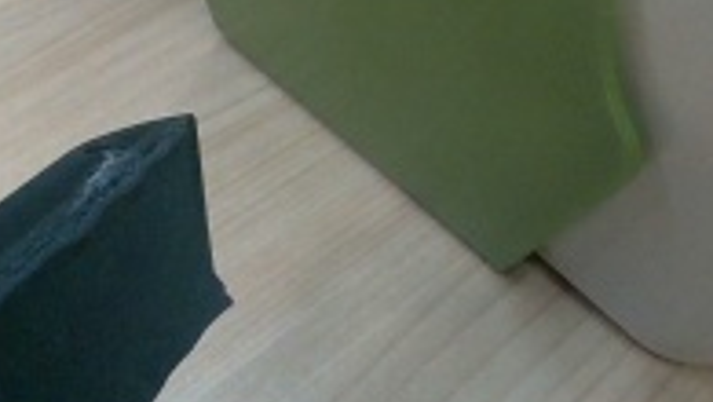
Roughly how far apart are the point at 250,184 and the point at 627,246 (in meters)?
0.102

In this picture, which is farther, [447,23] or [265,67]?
[265,67]

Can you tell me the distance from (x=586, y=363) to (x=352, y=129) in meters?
0.080

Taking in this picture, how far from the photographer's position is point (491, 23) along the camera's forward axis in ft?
0.408

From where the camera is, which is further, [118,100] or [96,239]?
[118,100]

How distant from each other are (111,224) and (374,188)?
0.428ft

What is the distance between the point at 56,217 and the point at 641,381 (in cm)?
12.9

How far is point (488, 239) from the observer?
0.581ft

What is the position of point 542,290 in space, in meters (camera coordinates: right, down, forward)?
(0.043, 0.021, 0.180)

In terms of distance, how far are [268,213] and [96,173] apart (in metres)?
0.125

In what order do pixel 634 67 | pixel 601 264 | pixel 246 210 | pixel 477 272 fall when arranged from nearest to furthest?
1. pixel 634 67
2. pixel 601 264
3. pixel 477 272
4. pixel 246 210

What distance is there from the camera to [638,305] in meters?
0.156

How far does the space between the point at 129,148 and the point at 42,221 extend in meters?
0.013

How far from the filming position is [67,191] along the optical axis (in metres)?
0.078

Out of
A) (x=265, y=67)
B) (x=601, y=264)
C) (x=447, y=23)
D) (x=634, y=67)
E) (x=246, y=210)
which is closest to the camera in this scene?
(x=634, y=67)

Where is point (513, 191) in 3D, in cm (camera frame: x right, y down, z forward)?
(3.1, -0.2, 15.3)

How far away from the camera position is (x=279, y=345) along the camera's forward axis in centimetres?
18.3

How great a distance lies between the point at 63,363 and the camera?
0.073 m

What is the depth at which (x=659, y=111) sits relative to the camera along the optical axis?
10.4cm

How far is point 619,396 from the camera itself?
0.535ft

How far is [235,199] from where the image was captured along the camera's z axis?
8.23 inches

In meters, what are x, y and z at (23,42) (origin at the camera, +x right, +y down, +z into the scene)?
(-0.098, -0.049, 0.257)
